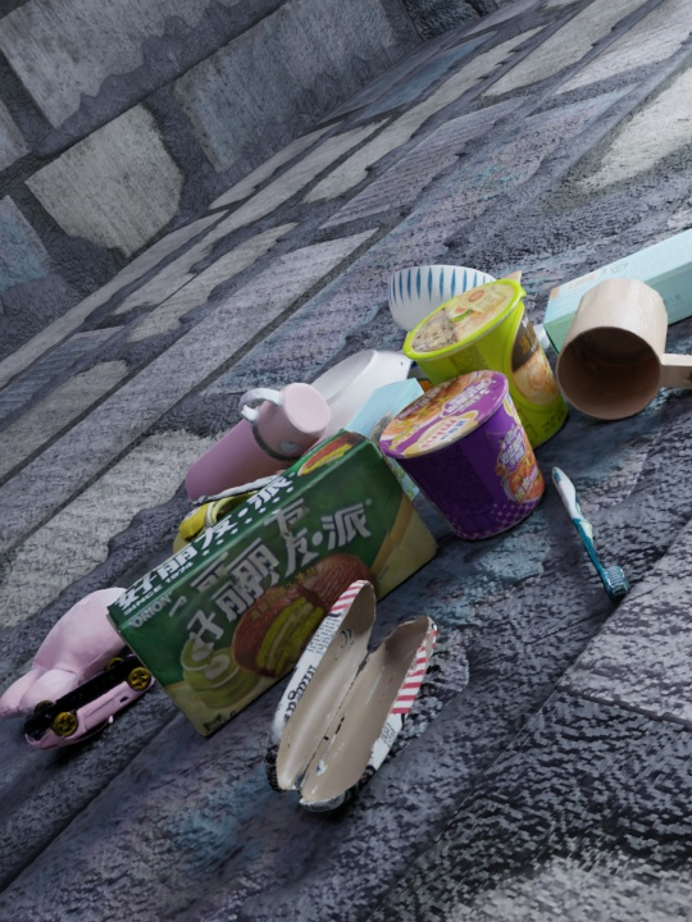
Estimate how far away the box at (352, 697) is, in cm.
76.7
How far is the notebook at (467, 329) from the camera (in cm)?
130.6
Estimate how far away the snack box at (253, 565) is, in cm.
91.0
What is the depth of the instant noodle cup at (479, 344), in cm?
99.8
